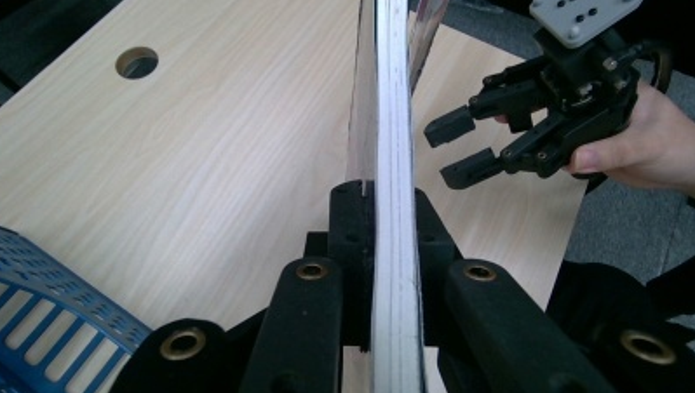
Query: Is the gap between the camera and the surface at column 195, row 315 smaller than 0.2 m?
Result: No
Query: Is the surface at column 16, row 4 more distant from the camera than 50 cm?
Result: Yes
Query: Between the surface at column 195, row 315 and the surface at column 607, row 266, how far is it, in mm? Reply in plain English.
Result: Between the surface at column 607, row 266 and the surface at column 195, row 315, the distance is 457 mm.
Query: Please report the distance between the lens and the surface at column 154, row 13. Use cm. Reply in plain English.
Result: The camera sees the surface at column 154, row 13 at a depth of 47.5 cm.
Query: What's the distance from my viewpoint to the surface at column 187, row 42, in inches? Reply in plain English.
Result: Along the camera's viewing axis, the surface at column 187, row 42 is 18.0 in out.
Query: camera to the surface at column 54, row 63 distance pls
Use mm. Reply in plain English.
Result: In this image, the depth of the surface at column 54, row 63 is roughly 439 mm.
